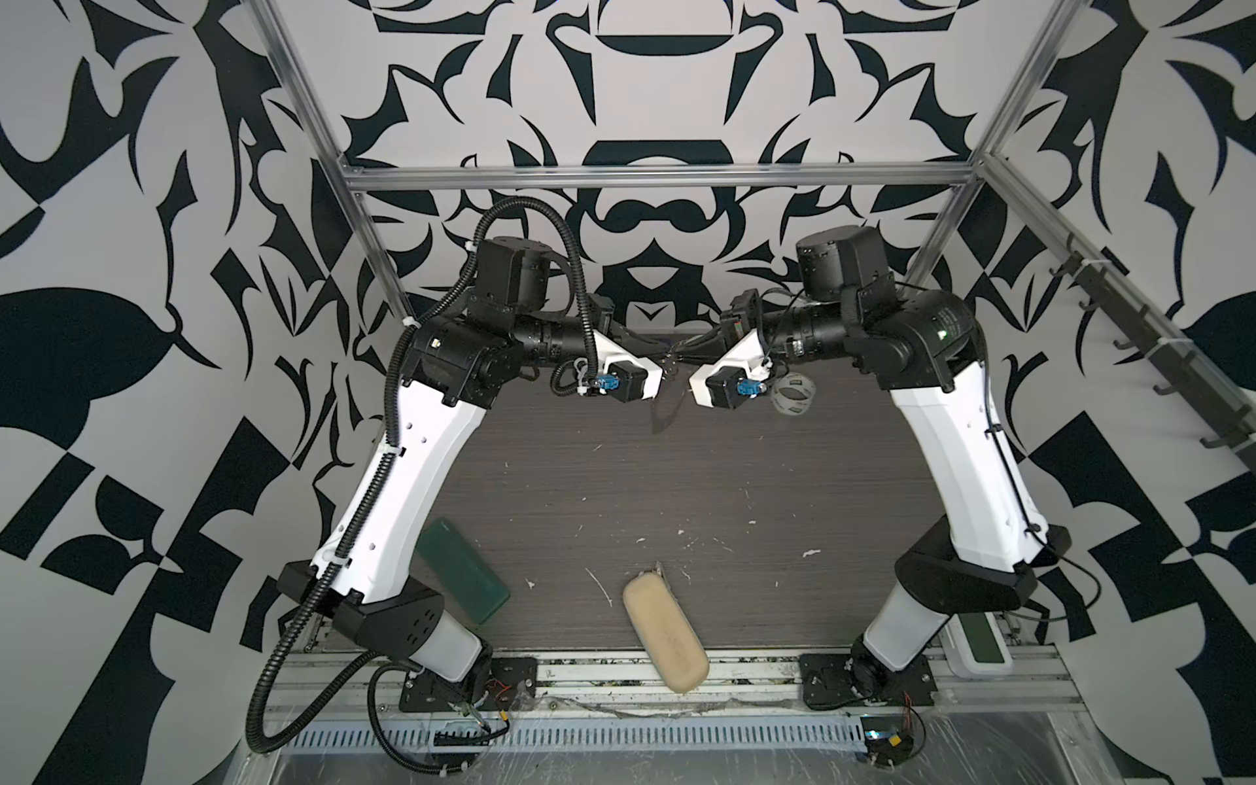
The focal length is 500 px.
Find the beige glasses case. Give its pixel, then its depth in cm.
(665, 631), 76.6 cm
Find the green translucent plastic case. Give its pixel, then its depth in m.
(464, 570), 0.853 m
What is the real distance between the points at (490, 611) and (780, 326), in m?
0.658
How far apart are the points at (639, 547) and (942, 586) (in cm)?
51.7
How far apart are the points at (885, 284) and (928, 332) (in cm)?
6.8
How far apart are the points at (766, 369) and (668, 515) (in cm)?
49.2
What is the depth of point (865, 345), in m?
0.415
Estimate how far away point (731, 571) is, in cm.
87.1
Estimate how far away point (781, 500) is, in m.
0.958
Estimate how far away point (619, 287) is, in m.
1.167
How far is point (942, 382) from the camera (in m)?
0.391
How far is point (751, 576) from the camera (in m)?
0.863
